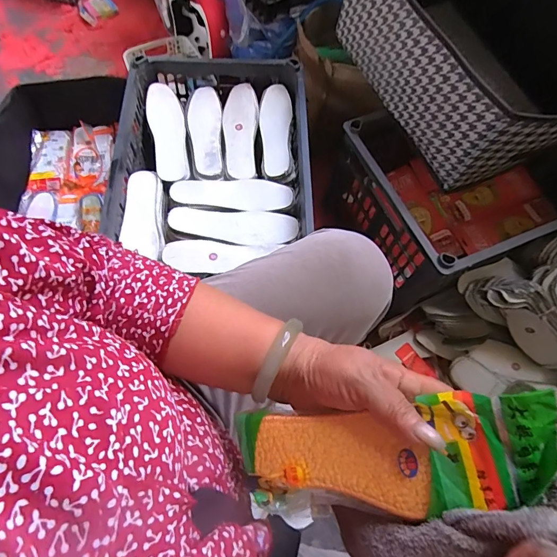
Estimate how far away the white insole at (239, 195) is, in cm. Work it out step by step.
Edge pixels: (169, 194), (294, 194)
Actual span ≈ 23.2 cm
Span in pixels = 294 - 169 = 125 px
Focal length ≈ 400 px
Depth = focal length * actual span / span in pixels = 400 * 23.2 / 125 = 74.2 cm
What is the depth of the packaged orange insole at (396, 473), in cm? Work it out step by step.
Edge pixels: (244, 467), (556, 435)
Actual span ≈ 21.8 cm
Span in pixels = sqrt((556 - 244)^2 + (467 - 435)^2) = 314 px
Depth = focal length * actual span / span in pixels = 400 * 21.8 / 314 = 27.8 cm
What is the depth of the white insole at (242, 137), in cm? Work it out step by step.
Edge pixels: (242, 83), (237, 179)
Actual span ≈ 19.4 cm
Span in pixels = sqrt((242 - 237)^2 + (179 - 83)^2) = 96 px
Depth = focal length * actual span / span in pixels = 400 * 19.4 / 96 = 80.8 cm
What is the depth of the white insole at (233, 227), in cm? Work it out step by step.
Edge pixels: (167, 222), (299, 230)
Actual span ≈ 23.5 cm
Span in pixels = sqrt((299 - 167)^2 + (230 - 222)^2) = 132 px
Depth = focal length * actual span / span in pixels = 400 * 23.5 / 132 = 71.2 cm
